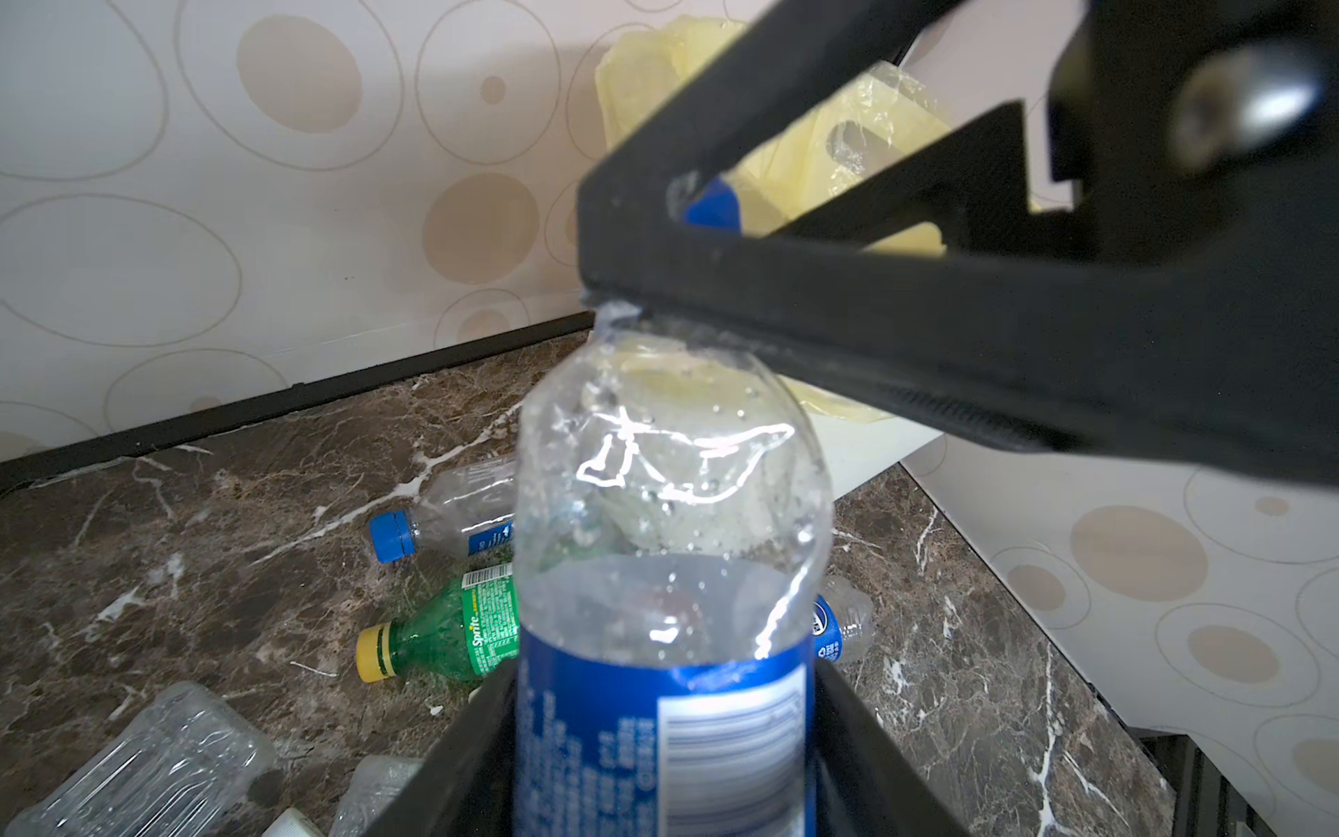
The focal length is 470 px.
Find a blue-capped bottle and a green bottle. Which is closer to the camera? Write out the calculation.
Blue-capped bottle: at (653, 684), depth ≈ 6.0 cm
Green bottle: at (457, 637), depth ≈ 28.2 cm
Compare the depths: 6.0 < 28.2
Closer to the camera: blue-capped bottle
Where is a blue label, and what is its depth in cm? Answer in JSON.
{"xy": [648, 751], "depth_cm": 6.0}
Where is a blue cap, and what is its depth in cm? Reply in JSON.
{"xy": [392, 536], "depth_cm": 30.9}
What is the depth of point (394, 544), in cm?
31.0
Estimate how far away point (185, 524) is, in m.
0.307
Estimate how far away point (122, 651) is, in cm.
26.6
